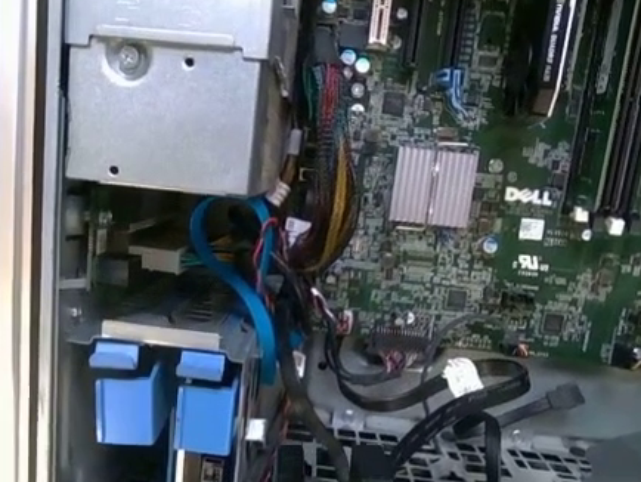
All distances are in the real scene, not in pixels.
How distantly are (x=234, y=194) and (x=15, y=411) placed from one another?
289 mm

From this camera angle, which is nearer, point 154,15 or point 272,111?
point 154,15

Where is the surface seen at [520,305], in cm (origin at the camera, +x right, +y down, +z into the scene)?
(11.6, 3.8, 34.5)

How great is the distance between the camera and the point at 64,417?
217 mm

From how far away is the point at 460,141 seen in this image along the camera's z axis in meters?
0.332

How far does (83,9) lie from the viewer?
18.4cm

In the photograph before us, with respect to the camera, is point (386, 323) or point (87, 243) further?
point (386, 323)

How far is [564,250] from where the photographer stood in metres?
0.341

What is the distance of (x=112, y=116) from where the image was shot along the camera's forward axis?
0.620 feet

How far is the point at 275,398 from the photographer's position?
0.931ft

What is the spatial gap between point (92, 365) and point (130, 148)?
0.078m

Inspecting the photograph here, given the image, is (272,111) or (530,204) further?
(530,204)

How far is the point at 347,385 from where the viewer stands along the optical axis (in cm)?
36.2

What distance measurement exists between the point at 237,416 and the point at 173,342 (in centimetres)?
3.7

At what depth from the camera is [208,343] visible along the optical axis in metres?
0.209

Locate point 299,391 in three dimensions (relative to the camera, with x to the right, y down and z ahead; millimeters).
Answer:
(-9, 63, 243)

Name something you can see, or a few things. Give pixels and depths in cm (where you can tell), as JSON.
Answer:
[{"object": "blue cable", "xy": [250, 296]}, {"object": "green motherboard", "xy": [470, 265], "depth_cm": 34.2}]

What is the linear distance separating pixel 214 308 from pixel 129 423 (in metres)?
0.058
